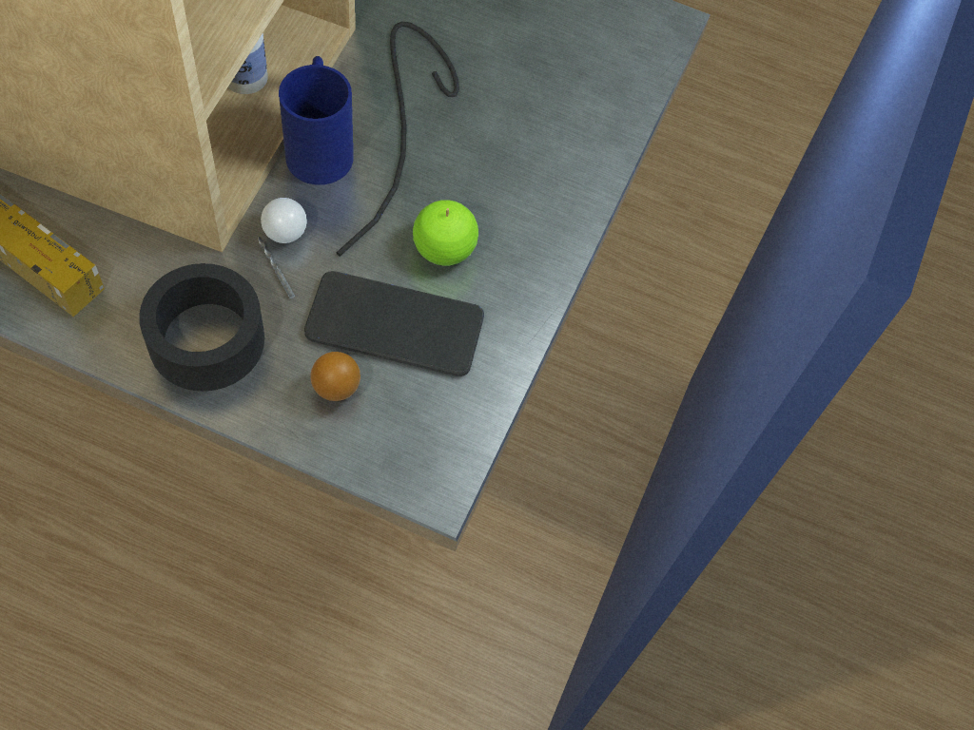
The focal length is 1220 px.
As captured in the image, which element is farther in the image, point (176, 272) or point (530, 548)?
point (530, 548)

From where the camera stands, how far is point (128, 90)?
38.68 inches

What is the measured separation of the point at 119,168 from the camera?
109.4 centimetres

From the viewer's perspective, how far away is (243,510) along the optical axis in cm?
184.7

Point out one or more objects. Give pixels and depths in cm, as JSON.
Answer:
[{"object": "ball", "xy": [283, 220], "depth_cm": 113.1}]

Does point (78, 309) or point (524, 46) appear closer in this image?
point (78, 309)

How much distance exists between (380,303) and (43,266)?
302 millimetres

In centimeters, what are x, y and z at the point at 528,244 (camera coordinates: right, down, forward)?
(4.0, -11.7, 118.8)

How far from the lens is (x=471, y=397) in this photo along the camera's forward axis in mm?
1105

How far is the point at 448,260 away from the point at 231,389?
0.232m

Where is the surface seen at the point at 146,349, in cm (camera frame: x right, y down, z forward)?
(-30.8, -1.4, 110.2)

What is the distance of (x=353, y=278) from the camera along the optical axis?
1.144m

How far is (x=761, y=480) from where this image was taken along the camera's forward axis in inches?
27.90

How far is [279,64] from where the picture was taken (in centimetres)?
124.9

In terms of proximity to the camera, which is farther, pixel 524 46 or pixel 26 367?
pixel 26 367

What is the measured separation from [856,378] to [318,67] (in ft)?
4.022

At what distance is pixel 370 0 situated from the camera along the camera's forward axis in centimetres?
131.8

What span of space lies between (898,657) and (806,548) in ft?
0.674
